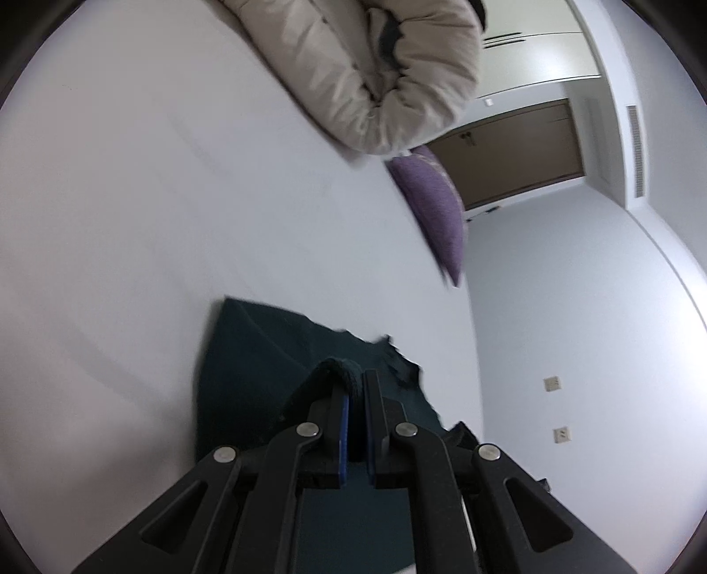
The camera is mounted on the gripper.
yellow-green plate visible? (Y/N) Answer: N
For this photo, is the dark teal garment at column 256, row 366 or the spot at pixel column 544, row 126 closer to the camera? If something is missing from the image, reply skip. Answer: The dark teal garment at column 256, row 366, by the look of it.
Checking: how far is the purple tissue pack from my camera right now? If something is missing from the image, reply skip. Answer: skip
In terms of distance to the camera, which is greater: the spot at pixel column 201, row 338 or the folded beige duvet at column 380, row 75? If something is missing from the image, reply skip. Answer: The folded beige duvet at column 380, row 75, I'd say.
Between the white bed sheet at column 132, row 198 and the spot at pixel column 450, row 114, how far is it? If something is missing from the image, reply skip. Answer: Roughly 431 mm in a straight line.
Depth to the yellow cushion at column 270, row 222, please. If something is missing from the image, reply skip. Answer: skip
